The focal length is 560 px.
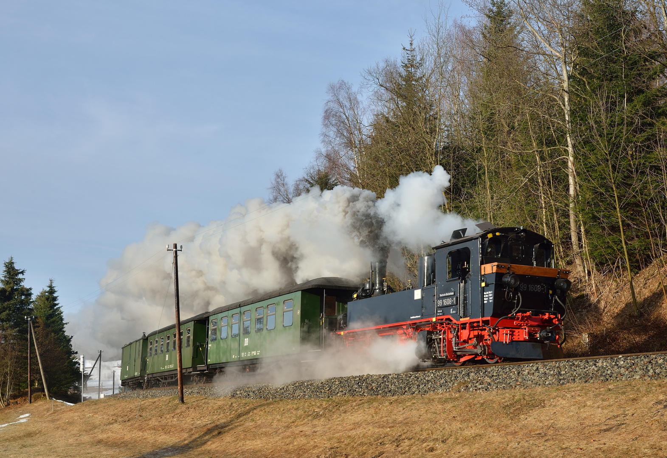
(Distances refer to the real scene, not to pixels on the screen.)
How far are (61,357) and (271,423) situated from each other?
151ft

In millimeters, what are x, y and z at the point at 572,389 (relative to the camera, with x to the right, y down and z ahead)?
(4041, 2705, 9398)

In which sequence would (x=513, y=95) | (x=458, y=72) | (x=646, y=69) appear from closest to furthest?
(x=646, y=69) < (x=513, y=95) < (x=458, y=72)

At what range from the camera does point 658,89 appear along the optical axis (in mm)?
19219

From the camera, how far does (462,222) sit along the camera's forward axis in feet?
61.0

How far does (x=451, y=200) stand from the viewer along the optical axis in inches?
1119

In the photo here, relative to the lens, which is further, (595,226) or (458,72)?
(458,72)

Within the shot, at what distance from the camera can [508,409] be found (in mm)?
9461

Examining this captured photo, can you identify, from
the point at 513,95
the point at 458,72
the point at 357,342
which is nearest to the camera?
the point at 357,342

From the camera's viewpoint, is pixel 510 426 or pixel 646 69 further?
pixel 646 69

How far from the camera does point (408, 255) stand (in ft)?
87.7

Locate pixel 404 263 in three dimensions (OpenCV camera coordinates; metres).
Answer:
(3.32, 1.61, 25.92)

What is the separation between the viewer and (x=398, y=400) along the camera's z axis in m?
12.0

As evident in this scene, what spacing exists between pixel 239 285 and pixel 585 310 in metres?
18.8

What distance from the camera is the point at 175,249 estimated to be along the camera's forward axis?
961 inches

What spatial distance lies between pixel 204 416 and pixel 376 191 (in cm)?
1826

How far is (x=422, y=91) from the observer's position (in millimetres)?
31750

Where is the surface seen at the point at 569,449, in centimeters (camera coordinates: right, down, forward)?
(310, 290, 730)

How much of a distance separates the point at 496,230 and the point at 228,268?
23271 millimetres

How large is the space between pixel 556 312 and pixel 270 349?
9855 mm

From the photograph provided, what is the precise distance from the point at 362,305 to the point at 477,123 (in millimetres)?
16269

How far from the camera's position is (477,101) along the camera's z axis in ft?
93.9

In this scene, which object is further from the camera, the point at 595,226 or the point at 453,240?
the point at 595,226
